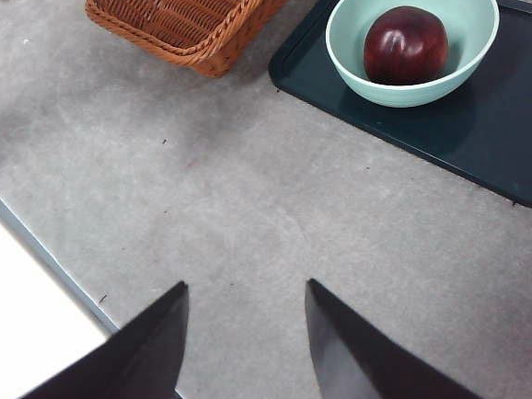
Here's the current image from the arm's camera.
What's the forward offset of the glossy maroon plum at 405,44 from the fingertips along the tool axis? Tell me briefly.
Around 21.9 centimetres forward.

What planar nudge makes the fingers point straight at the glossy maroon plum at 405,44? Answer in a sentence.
Correction is 11.7 centimetres to the right and 6.4 centimetres up.

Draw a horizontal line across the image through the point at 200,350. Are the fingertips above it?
Yes.

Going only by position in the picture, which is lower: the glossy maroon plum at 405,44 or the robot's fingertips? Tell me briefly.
In the picture, the robot's fingertips appear lower than the glossy maroon plum at 405,44.

